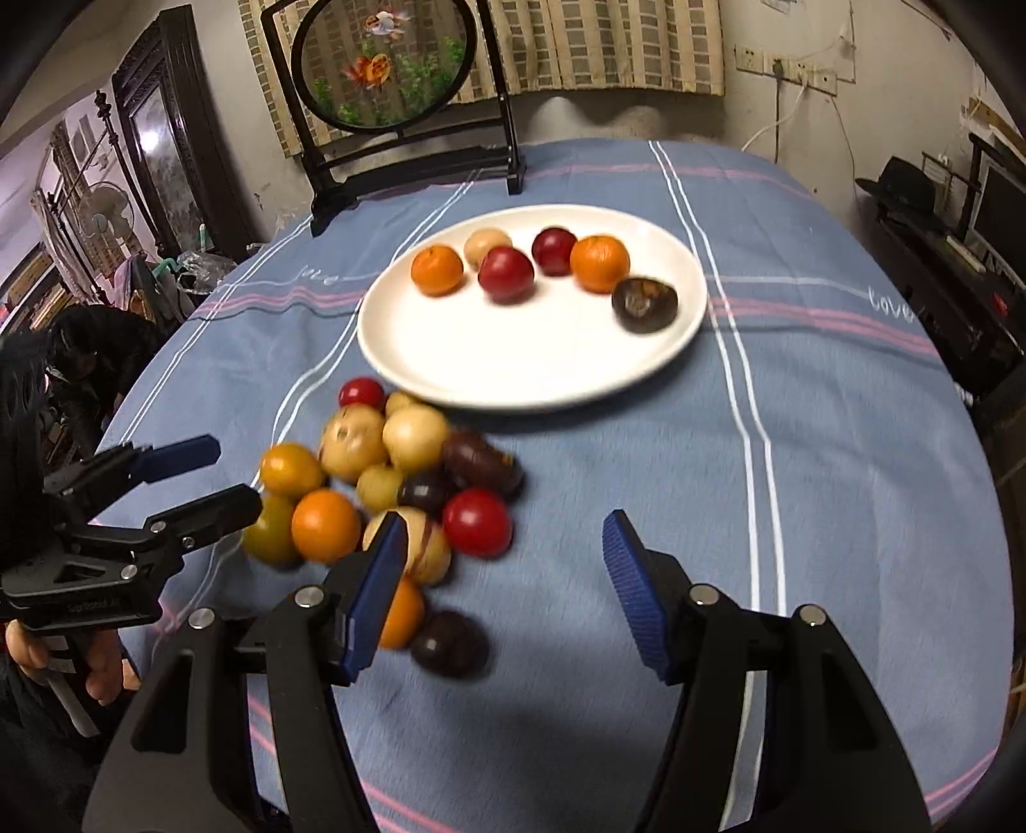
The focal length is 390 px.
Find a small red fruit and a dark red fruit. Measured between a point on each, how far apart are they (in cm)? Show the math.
Small red fruit: pixel (504, 276), depth: about 27.8 cm
Dark red fruit: pixel (475, 519), depth: about 16.6 cm
Gap across the image: about 14.9 cm
Depth gap = 27.8 - 16.6 = 11.2 cm
Straight-line distance = sqrt(gap across the image^2 + depth gap^2) = sqrt(14.9^2 + 11.2^2) = 18.6 cm
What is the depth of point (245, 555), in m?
0.196
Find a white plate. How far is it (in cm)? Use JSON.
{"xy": [550, 351], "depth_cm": 25.5}
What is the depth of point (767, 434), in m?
0.185
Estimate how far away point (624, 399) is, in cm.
21.9
